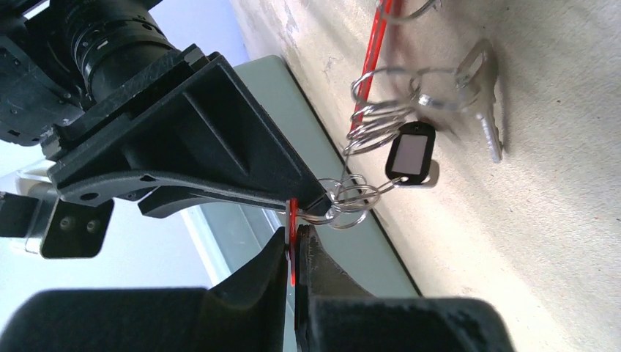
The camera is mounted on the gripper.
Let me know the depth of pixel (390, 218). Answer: 34.1cm
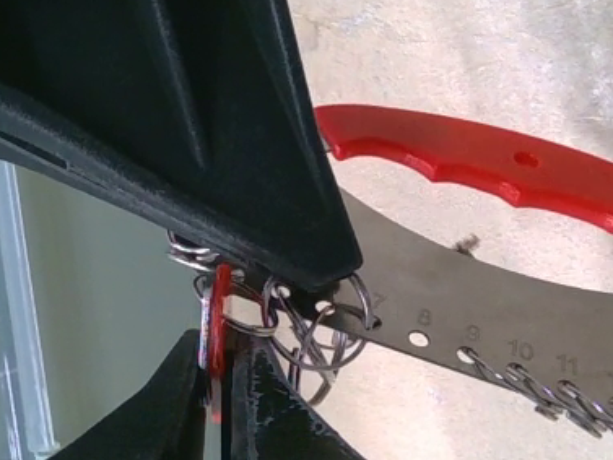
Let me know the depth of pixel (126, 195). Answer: 12.9cm
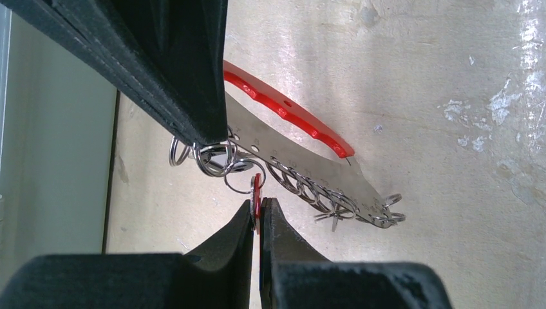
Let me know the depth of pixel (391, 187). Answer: 18.7cm
